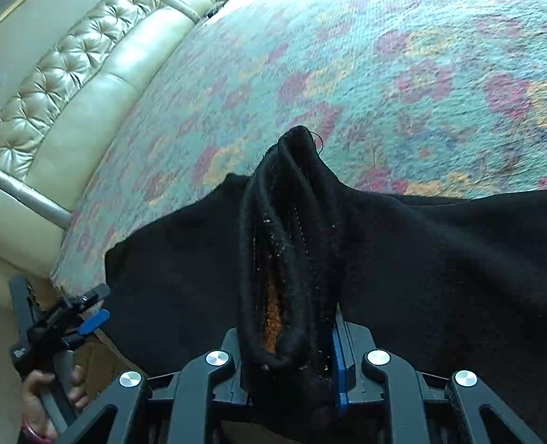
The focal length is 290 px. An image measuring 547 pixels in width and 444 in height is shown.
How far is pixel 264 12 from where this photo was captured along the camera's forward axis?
70.2cm

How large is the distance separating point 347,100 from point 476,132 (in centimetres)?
15.0

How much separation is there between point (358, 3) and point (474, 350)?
55.9 centimetres

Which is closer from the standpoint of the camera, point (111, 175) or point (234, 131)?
point (234, 131)

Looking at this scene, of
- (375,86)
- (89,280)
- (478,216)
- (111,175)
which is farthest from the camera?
(111,175)

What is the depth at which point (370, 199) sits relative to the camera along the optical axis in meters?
0.202

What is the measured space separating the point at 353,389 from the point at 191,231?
0.294 metres

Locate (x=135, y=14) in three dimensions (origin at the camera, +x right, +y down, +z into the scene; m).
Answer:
(-0.810, -1.172, 1.177)

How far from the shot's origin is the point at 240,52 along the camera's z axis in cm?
59.9

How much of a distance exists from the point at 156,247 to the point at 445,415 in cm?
37.5

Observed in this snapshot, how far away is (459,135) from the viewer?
0.193m

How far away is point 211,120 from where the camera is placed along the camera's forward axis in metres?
0.484

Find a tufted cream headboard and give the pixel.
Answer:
(64,84)

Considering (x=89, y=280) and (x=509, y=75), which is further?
(x=89, y=280)

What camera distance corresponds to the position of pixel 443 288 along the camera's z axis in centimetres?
15.1

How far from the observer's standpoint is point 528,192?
136 millimetres

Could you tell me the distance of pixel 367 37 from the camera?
330mm

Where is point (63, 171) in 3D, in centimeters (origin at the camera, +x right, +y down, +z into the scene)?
(-85.4, -20.8, 92.7)
